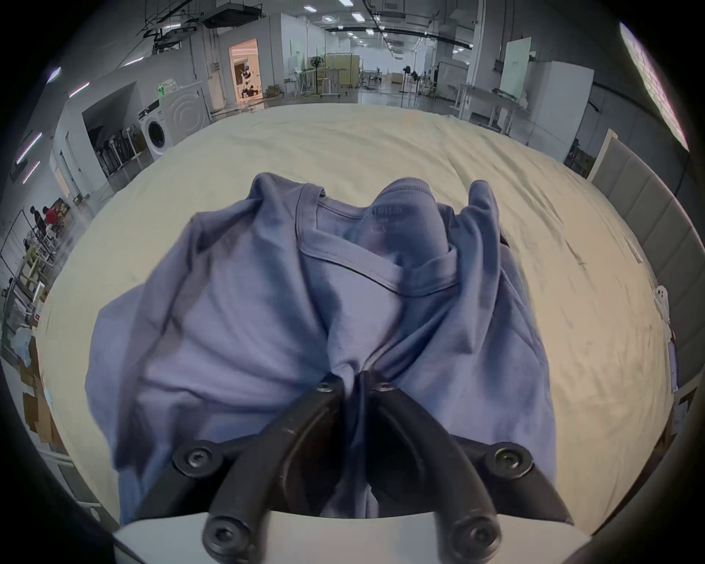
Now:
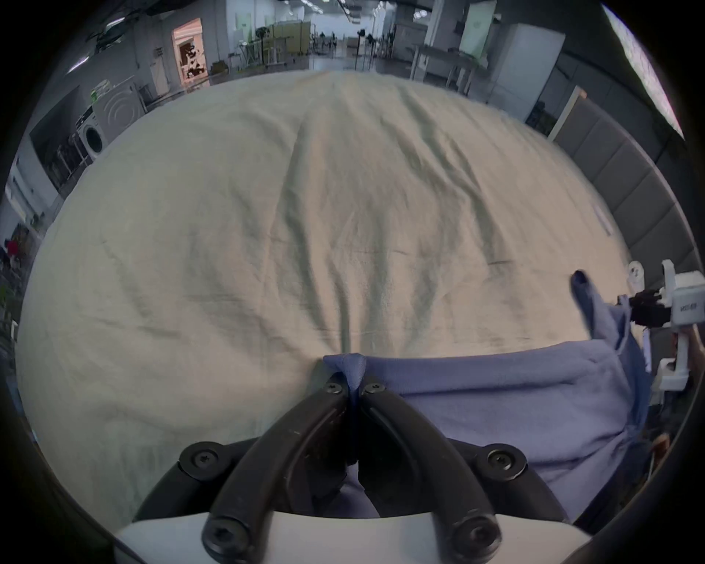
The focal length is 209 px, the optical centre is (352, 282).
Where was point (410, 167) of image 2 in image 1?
[529, 208]
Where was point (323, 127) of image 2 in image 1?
[470, 169]
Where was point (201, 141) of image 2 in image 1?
[373, 152]
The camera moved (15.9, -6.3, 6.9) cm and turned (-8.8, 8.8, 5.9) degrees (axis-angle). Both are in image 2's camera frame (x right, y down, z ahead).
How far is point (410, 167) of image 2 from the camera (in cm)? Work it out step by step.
Match in image 1: (529, 208)
Lens distortion: too large to triangulate
Estimated depth ≈ 17.2 cm
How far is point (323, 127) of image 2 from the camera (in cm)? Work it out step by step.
Match in image 1: (470, 169)
Lens distortion: too large to triangulate
Estimated depth ≈ 19.2 cm
